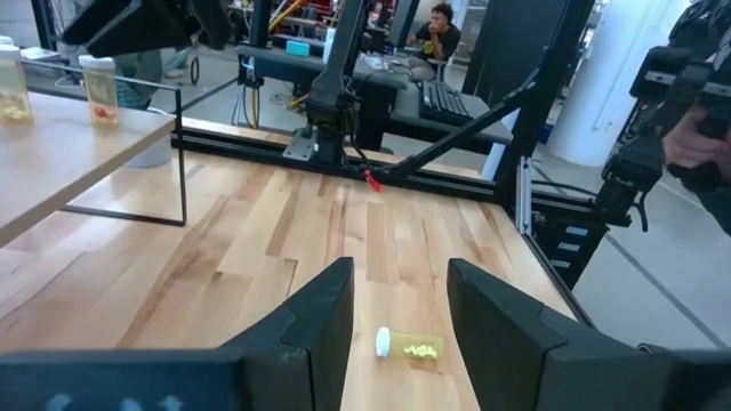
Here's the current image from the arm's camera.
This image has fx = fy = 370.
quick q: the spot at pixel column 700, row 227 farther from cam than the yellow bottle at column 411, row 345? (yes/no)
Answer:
yes
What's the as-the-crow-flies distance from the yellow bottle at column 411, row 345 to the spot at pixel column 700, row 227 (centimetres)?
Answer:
roughly 389.4 centimetres
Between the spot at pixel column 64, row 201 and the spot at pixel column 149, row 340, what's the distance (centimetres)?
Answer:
roughly 14.1 centimetres
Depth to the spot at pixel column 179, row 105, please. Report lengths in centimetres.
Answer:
roughly 40.7 centimetres
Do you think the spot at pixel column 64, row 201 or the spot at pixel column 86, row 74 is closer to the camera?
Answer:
the spot at pixel column 64, row 201
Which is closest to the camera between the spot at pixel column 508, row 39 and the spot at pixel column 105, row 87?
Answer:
the spot at pixel column 105, row 87
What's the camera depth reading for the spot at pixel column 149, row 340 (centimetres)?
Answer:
roughly 32.3 centimetres
